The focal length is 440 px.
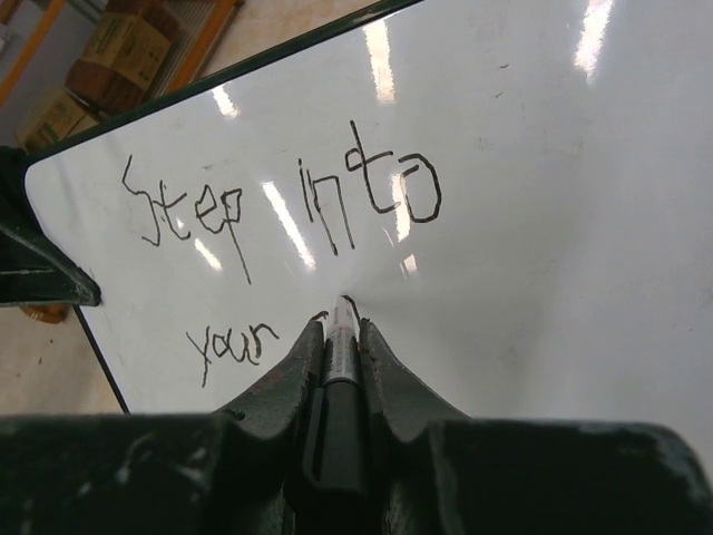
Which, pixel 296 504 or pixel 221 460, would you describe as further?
pixel 296 504

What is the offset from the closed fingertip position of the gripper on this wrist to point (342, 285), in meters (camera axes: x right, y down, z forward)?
(-0.003, -0.013, 0.075)

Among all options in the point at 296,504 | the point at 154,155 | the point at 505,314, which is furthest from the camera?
the point at 154,155

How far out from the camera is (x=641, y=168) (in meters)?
0.160

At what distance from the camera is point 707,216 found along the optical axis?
0.522 feet

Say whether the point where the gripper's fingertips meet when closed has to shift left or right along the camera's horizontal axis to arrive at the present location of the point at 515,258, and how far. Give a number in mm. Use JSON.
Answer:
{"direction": "right", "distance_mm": 72}

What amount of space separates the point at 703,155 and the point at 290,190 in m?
0.168

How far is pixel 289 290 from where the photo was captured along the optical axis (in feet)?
0.778

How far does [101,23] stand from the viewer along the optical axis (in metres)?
0.581

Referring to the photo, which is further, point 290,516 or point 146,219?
point 146,219

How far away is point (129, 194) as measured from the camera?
25.4cm

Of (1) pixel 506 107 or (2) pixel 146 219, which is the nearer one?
(1) pixel 506 107

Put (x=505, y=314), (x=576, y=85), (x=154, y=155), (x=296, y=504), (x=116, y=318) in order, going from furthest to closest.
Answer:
(x=116, y=318)
(x=154, y=155)
(x=505, y=314)
(x=576, y=85)
(x=296, y=504)

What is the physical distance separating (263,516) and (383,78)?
170 millimetres

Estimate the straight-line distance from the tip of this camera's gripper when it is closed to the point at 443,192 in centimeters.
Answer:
7.9

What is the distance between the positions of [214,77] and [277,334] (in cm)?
13.9

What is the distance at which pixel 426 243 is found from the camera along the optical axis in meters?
0.200

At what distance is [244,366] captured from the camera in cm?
27.0

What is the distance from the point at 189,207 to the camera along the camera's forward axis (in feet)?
0.792

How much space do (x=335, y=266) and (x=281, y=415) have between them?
5.80 inches

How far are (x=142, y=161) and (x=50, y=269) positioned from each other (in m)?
0.115

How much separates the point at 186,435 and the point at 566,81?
0.575ft

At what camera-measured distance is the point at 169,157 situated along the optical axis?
23.5 centimetres

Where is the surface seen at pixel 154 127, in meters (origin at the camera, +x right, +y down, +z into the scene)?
(-0.108, -0.077, 0.232)

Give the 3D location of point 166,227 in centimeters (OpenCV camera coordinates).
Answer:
(-11.1, -2.5, 25.3)

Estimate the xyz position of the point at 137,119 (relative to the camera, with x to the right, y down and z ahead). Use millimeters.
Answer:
(-118, -82, 234)

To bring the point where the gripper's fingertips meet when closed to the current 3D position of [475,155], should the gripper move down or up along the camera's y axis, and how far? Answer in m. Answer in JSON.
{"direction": "up", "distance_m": 0.068}
